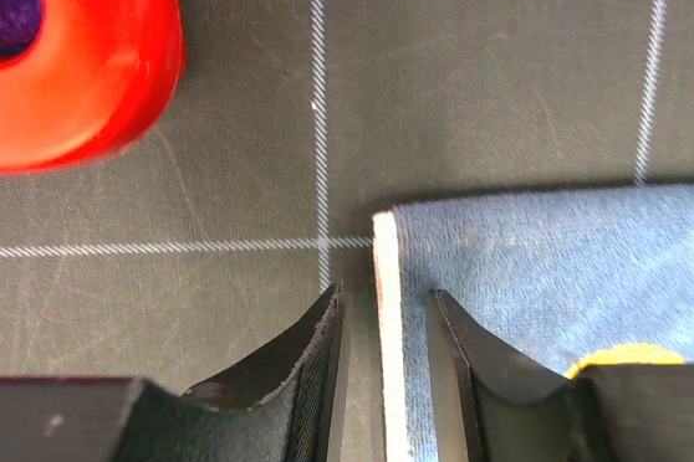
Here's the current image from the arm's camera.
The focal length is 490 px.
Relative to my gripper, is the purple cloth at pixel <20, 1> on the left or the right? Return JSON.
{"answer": "left"}
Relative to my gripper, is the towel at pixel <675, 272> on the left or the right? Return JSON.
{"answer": "right"}
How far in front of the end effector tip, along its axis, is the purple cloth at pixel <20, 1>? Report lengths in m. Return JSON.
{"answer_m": 0.022}
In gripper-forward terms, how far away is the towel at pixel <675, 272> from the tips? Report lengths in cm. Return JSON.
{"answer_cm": 1.4}
